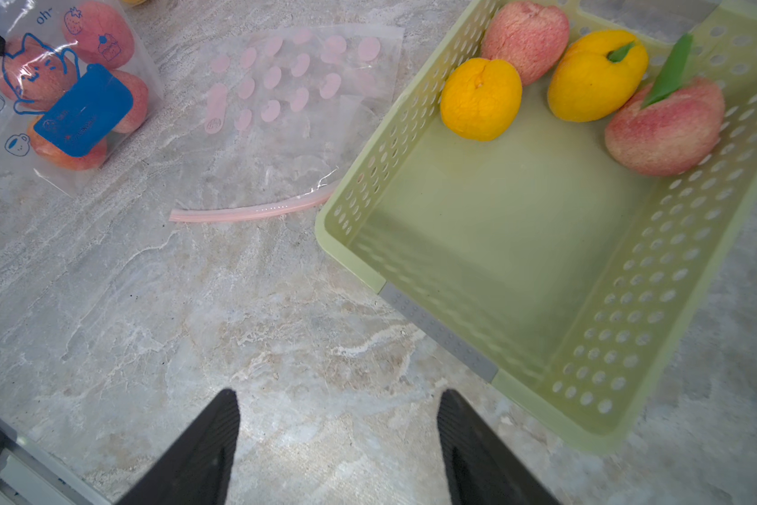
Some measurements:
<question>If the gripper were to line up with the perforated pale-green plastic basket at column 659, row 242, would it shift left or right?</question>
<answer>I'd say right.</answer>
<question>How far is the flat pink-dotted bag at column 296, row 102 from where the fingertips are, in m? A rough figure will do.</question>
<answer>Something like 0.32 m.</answer>
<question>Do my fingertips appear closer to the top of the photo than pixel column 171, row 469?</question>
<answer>Yes.</answer>
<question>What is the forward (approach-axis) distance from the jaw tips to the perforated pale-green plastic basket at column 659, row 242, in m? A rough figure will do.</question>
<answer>The perforated pale-green plastic basket at column 659, row 242: 0.14 m.</answer>
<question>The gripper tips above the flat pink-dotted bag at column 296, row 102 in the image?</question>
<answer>No.</answer>
